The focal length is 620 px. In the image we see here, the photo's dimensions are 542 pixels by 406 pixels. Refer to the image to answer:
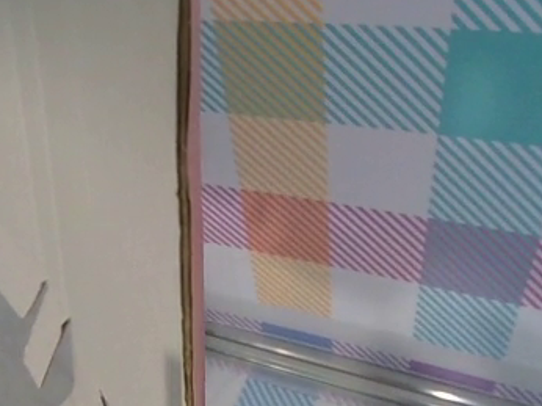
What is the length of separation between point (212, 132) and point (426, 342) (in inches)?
12.79

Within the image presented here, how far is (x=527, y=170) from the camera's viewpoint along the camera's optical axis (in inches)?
19.39

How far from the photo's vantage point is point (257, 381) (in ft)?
2.481

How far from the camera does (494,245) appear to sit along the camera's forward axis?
554 millimetres

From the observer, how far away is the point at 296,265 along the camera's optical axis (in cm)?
65.8

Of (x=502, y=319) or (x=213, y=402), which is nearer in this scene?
(x=502, y=319)

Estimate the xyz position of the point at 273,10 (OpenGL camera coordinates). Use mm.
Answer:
(1, 143, -467)

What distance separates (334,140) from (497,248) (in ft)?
0.553

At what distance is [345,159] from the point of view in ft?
1.775

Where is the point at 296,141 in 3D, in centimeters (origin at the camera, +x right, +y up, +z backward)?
(2.1, 5.2, -54.3)

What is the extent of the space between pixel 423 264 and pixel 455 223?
0.205 ft

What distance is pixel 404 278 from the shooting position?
61.6 centimetres

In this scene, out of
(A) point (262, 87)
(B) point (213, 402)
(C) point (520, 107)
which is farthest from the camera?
(B) point (213, 402)

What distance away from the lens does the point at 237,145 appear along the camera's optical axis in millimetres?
566

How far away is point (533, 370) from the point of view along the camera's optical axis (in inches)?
25.50

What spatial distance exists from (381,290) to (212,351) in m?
0.252

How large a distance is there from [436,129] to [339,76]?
84 mm

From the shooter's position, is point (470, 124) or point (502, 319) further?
point (502, 319)

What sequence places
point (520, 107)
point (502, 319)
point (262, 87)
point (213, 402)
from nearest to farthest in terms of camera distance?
1. point (520, 107)
2. point (262, 87)
3. point (502, 319)
4. point (213, 402)

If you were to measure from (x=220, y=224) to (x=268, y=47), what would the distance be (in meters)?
0.222

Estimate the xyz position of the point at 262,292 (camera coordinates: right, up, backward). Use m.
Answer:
(-0.011, -0.103, -0.709)

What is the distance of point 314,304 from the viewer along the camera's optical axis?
695 millimetres
